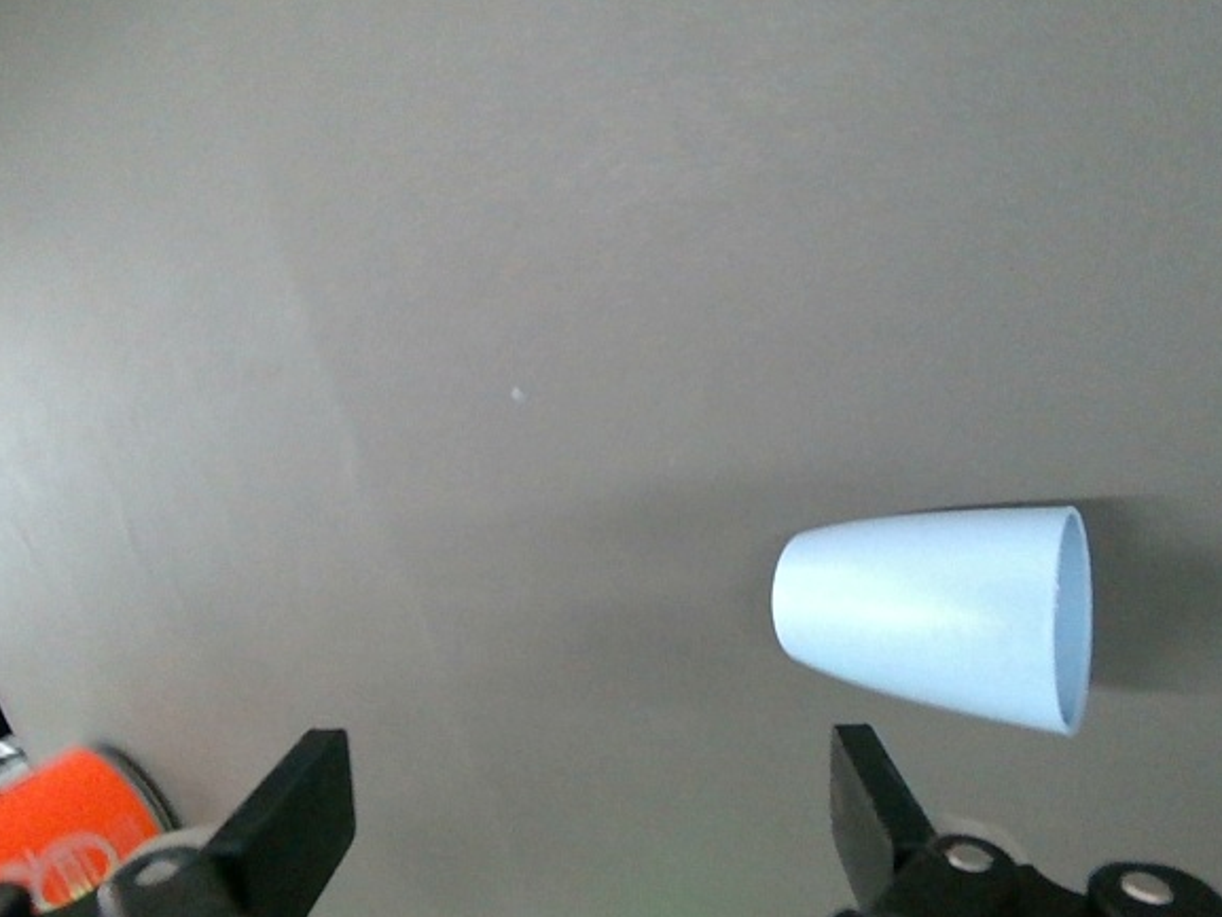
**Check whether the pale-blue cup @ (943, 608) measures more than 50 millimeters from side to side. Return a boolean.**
true

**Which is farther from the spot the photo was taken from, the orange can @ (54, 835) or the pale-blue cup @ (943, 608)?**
orange can

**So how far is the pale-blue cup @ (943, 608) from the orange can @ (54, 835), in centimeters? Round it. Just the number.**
83

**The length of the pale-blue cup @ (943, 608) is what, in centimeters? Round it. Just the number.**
12

